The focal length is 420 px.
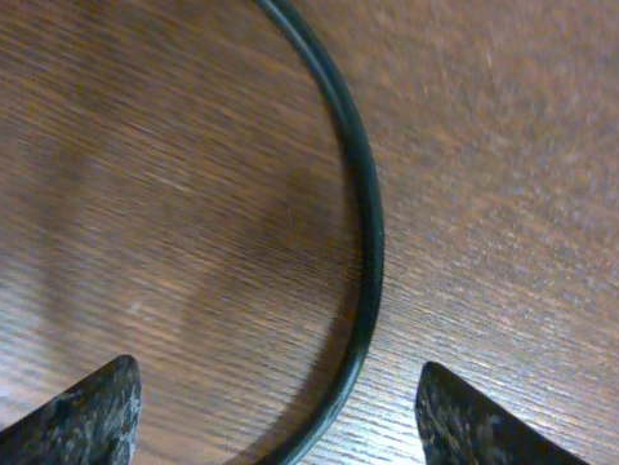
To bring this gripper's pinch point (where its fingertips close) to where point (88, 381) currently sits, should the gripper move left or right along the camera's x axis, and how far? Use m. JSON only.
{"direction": "left", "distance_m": 0.035}

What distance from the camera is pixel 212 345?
0.115m

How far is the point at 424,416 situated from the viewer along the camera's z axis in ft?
0.307

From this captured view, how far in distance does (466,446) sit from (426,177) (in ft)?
0.222

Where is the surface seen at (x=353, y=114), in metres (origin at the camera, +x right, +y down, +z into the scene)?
(0.011, -0.031, 0.110)

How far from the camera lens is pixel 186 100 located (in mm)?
106

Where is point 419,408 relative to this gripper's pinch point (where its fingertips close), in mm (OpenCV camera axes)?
(31, 7, 3)

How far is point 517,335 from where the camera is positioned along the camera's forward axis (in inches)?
5.00

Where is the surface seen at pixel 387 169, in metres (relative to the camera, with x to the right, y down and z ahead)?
(0.021, -0.017, 0.116)

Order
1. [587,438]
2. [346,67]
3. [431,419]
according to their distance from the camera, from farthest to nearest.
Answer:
[587,438] → [346,67] → [431,419]

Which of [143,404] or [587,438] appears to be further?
[587,438]

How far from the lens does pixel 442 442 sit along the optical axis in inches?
3.35

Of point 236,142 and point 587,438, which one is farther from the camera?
point 587,438

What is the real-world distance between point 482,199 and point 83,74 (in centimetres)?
11.2

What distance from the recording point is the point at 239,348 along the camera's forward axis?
116 millimetres

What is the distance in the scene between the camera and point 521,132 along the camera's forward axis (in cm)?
11.9

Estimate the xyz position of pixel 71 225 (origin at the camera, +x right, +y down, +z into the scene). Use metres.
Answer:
(-0.062, -0.002, 0.106)

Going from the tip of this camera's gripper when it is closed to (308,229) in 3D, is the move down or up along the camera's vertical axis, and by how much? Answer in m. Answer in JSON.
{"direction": "up", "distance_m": 0.035}

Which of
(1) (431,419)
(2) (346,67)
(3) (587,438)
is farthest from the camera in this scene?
(3) (587,438)

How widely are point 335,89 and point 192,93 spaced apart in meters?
0.037

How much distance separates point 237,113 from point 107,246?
1.93 inches

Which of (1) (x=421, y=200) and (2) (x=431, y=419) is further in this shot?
(1) (x=421, y=200)

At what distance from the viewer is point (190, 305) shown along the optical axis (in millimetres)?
113

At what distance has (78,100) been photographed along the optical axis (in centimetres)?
10.3

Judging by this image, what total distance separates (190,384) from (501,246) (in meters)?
0.097

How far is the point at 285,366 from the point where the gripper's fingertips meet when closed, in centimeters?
2.4

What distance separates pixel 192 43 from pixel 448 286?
9.6cm
